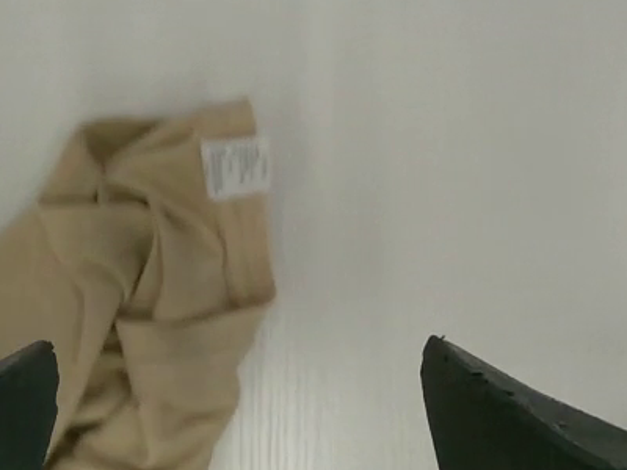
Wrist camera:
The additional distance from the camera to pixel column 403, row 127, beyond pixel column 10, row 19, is 6.1 centimeters.
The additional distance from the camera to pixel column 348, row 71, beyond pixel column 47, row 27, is 5.0 centimeters.
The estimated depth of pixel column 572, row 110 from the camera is 41.2 centimeters.
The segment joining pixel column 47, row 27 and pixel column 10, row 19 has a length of 1.9 centimeters.
